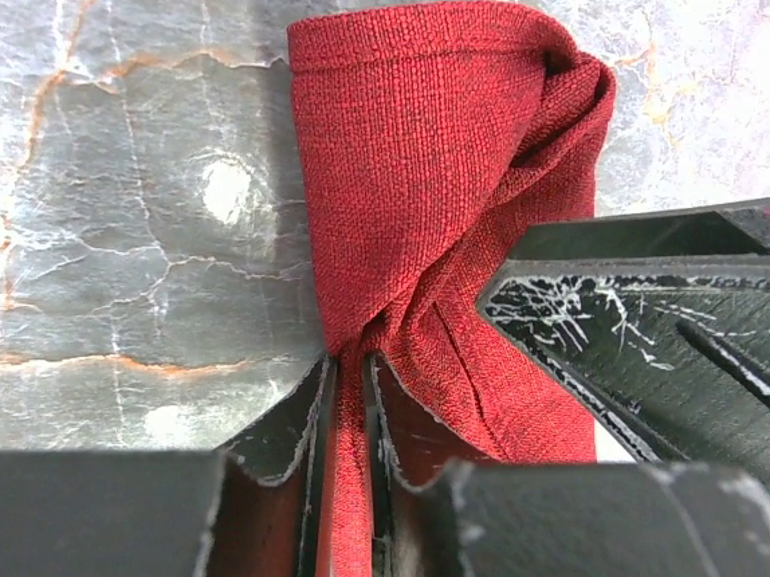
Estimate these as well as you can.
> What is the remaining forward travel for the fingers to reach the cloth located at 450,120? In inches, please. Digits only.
0.7
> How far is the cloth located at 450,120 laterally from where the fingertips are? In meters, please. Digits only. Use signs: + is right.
+0.022
